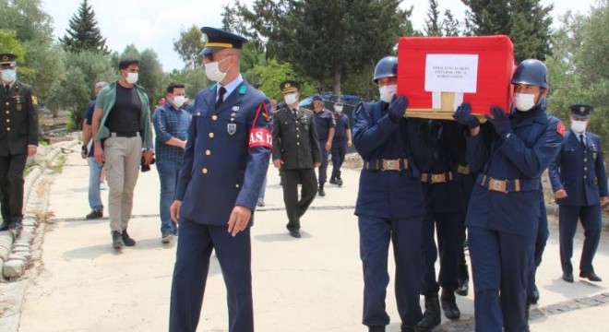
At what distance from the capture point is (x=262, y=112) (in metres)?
3.71

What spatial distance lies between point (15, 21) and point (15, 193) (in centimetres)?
2734

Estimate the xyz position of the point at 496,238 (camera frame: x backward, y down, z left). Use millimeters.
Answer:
(-4047, 512, -1361)

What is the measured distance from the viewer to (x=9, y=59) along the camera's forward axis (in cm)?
701

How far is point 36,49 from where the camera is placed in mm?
30391

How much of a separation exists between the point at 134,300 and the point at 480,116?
332cm

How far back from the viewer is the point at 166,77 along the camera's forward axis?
5581cm

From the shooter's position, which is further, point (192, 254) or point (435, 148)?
point (435, 148)

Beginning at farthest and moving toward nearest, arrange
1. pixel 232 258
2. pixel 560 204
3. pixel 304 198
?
1. pixel 304 198
2. pixel 560 204
3. pixel 232 258

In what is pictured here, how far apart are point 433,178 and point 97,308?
308 cm

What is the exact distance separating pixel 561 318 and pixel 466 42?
8.72 ft

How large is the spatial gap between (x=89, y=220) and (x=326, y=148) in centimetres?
537

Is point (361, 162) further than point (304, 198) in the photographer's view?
Yes

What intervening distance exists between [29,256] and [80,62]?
4199 cm

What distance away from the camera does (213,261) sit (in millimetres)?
6477

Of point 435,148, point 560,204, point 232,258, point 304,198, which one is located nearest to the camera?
point 232,258

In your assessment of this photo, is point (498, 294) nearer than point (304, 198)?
Yes

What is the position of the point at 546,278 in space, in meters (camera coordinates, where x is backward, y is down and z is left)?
(-6.16, 1.21, -2.61)

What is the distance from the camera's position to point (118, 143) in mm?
6938

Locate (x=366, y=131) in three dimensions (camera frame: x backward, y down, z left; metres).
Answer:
(-4.32, -0.26, -0.47)

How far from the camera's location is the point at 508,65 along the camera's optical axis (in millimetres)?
3791

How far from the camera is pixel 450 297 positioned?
5043mm

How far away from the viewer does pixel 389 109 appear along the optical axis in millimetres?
4047
